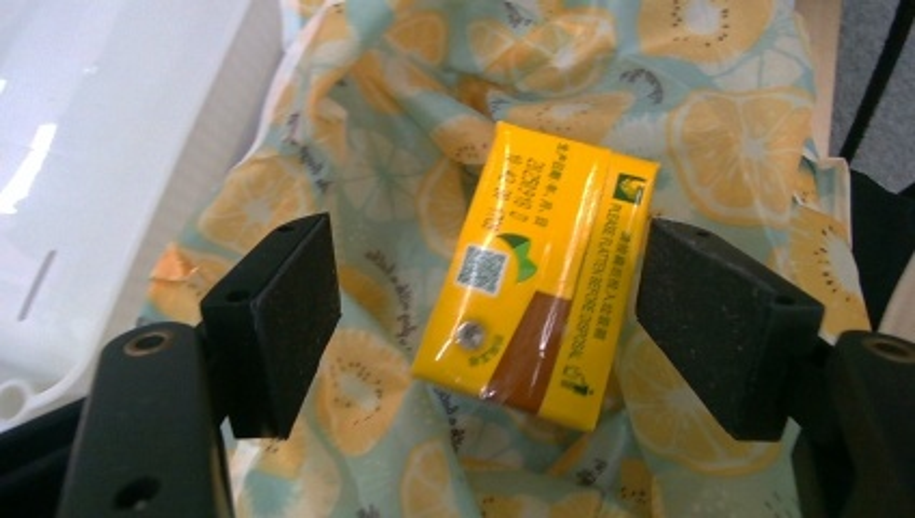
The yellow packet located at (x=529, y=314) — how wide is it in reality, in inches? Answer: 1.5in
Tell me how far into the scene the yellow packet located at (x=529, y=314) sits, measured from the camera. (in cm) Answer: 10.0cm
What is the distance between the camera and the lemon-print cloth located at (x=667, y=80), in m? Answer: 0.160m
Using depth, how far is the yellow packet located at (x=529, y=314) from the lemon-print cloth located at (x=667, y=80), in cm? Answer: 11.0cm
